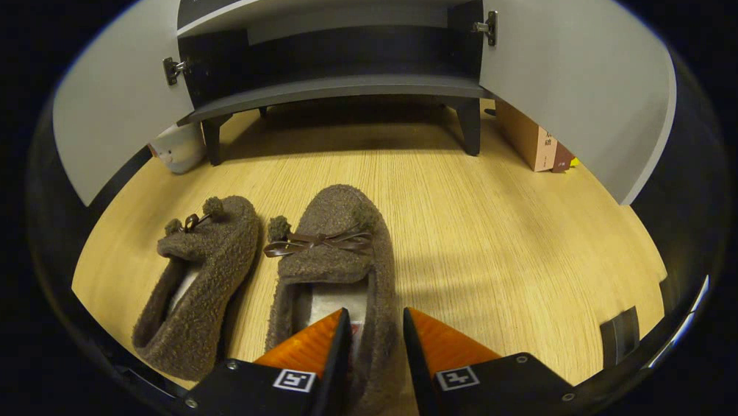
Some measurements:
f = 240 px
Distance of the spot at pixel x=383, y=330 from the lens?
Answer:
11.8 centimeters.
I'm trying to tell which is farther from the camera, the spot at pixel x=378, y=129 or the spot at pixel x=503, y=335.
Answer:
The spot at pixel x=378, y=129.
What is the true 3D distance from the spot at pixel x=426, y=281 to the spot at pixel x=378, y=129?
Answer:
34.3 centimeters.
